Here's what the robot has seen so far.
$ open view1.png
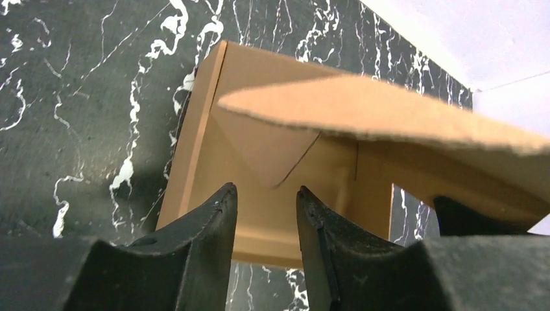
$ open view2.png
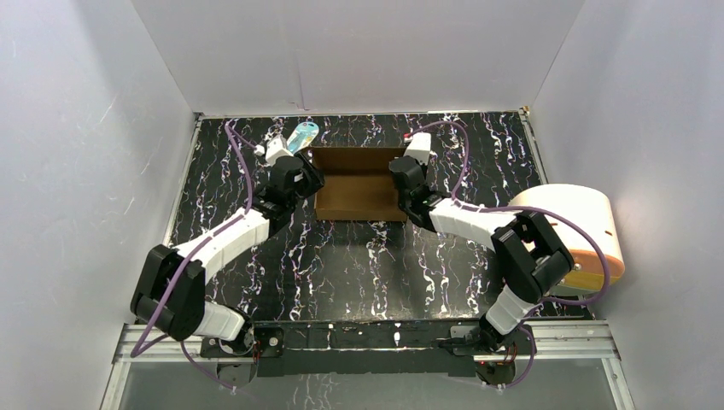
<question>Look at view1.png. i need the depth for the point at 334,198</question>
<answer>The distance between the lens and the point at 334,198 is 38 cm.</answer>
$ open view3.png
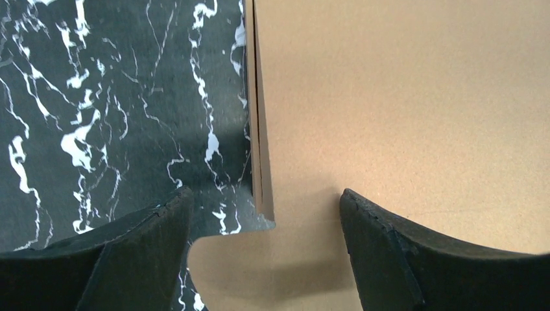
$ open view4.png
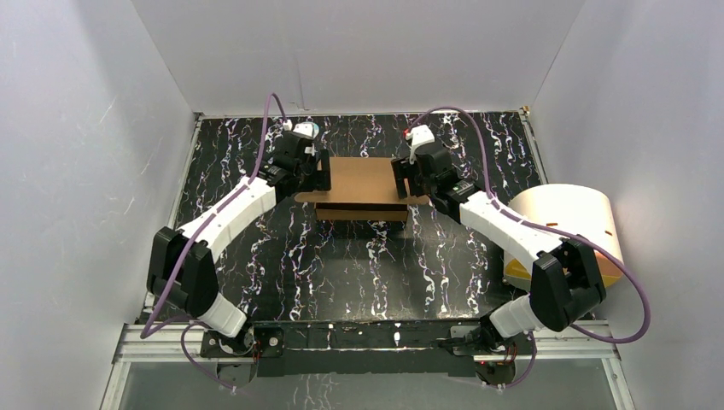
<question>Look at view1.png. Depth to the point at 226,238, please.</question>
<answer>The point at 226,238 lies at roughly 12 cm from the camera.</answer>
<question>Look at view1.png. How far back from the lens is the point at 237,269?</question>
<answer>Relative to the camera, the point at 237,269 sits at a depth of 29 cm.</answer>
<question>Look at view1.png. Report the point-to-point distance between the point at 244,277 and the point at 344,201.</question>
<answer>The 3D distance between the point at 244,277 and the point at 344,201 comes to 18 cm.</answer>
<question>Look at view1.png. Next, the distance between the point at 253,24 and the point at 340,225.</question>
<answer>The actual distance between the point at 253,24 and the point at 340,225 is close to 31 cm.</answer>
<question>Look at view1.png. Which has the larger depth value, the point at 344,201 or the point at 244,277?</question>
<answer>Looking at the point at 344,201 and the point at 244,277, the one further back is the point at 344,201.</answer>
